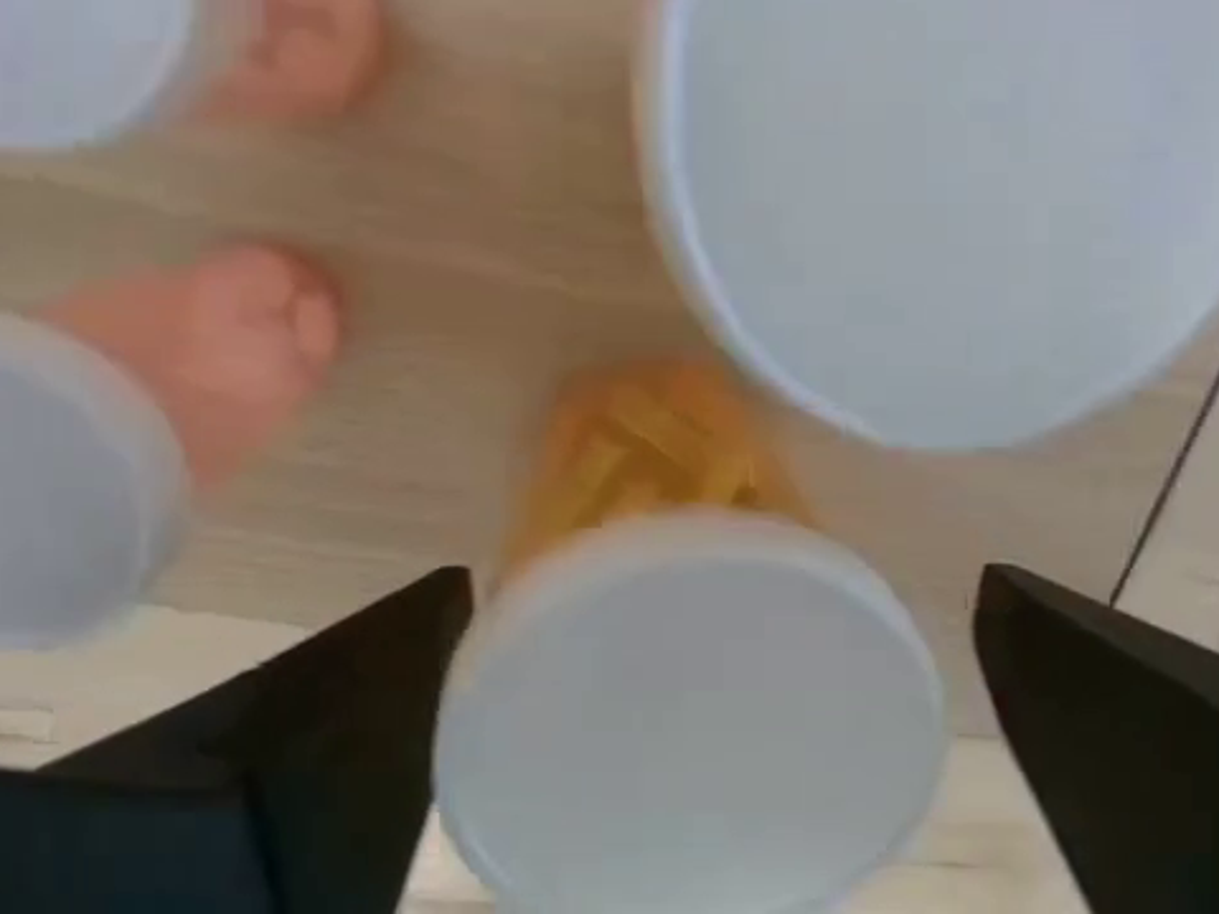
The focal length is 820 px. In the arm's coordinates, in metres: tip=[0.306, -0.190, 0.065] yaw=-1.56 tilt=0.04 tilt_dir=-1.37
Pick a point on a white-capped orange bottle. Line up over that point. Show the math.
White-capped orange bottle: at (689, 686)
Where the gripper would land: (730, 601)
Gap right in the image ≈ -0.009 m
Gap up in the image ≈ 0.013 m (measured in the arm's xy plane; from this camera angle, the point appears below the landing spot)
Image right, in the arm's axes = (cos(yaw), sin(yaw)) = (cos(-1.56), sin(-1.56)) = (0.011, -1.000)
Image up, in the arm's axes = (-sin(yaw), cos(yaw)) = (1.000, 0.011)
Move = gap right × image right + gap up × image up = -0.009 × (0.011, -1.000) + 0.013 × (1.000, 0.011) = (0.013, 0.009) m
New position = tip + move = (0.306, -0.190) + (0.013, 0.009) = (0.319, -0.181) m
Length of the move = √(0.013² + 0.009²) = 0.016 m
Lined up before moving (within 0.02 m)? 0.016 < 0.02, so yes
